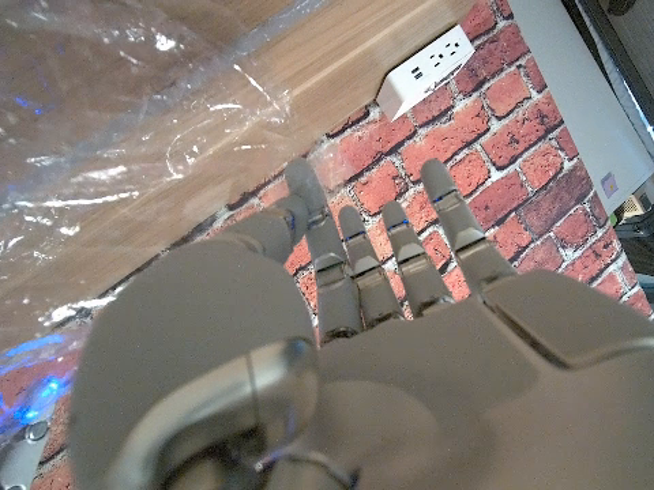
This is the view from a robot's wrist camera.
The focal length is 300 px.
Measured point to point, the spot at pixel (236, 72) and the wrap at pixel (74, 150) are 11 centimeters apart.
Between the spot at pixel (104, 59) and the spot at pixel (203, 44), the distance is 5 centimeters.
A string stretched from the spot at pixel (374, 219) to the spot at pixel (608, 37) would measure 150 centimeters.
